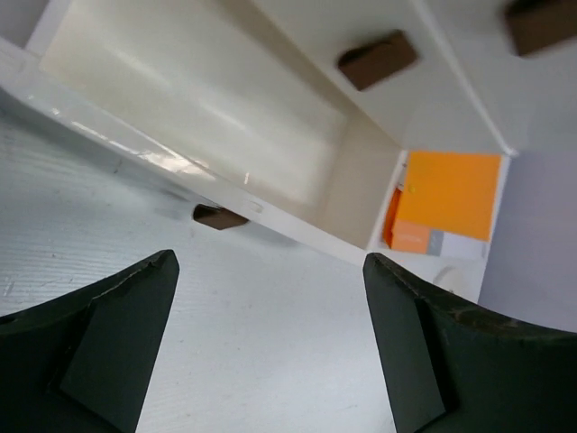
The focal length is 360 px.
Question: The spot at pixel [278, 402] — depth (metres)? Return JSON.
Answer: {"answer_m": 0.354}

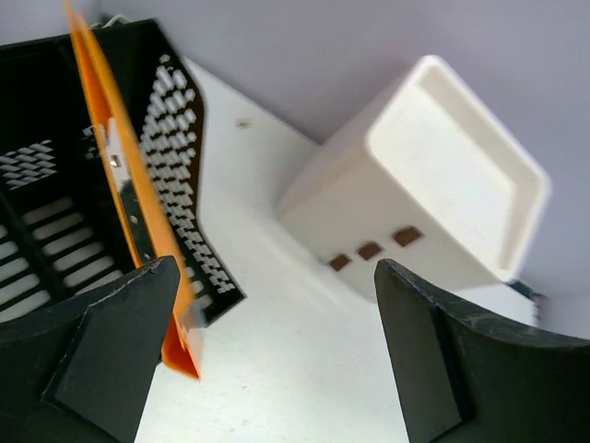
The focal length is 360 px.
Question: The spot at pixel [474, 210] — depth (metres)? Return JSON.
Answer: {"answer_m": 0.481}

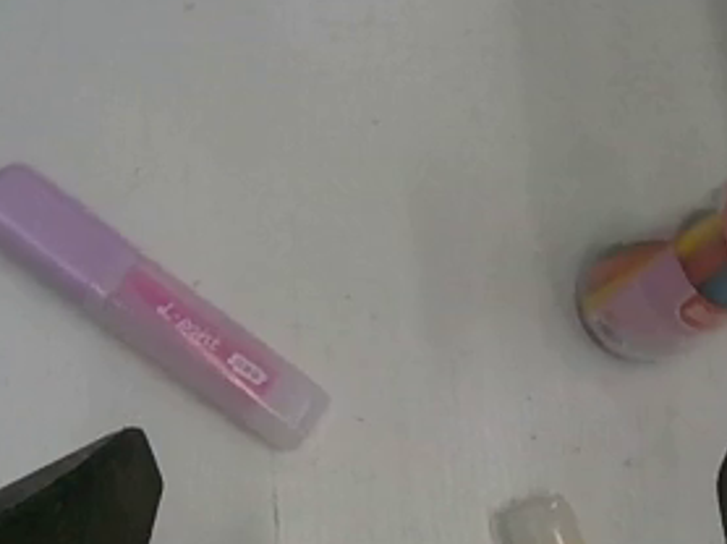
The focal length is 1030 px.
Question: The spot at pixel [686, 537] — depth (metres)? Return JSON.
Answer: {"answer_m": 0.349}

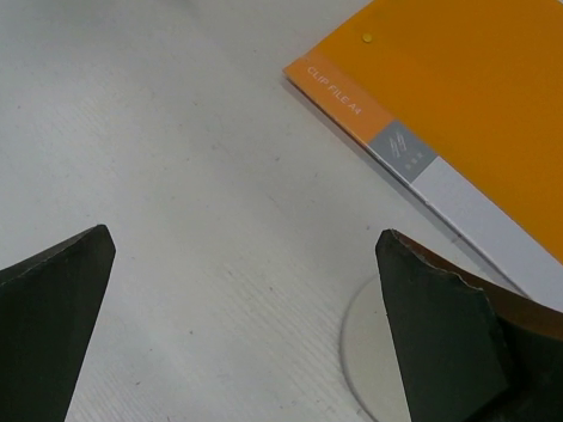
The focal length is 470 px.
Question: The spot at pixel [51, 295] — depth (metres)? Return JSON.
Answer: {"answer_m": 0.108}

